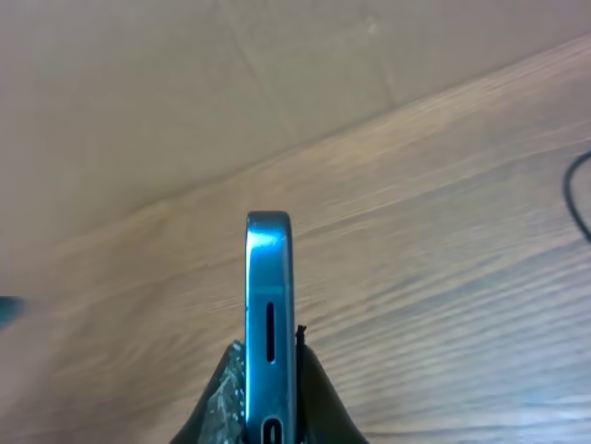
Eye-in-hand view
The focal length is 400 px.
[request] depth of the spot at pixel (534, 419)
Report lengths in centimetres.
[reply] 26.7 centimetres
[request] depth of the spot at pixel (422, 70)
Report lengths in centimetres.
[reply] 49.7 centimetres
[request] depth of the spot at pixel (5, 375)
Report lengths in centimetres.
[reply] 56.0 centimetres
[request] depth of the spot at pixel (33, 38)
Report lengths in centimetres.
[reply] 45.4 centimetres
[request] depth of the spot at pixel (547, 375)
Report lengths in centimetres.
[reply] 27.8 centimetres
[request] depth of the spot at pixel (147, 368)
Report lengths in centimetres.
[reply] 44.7 centimetres
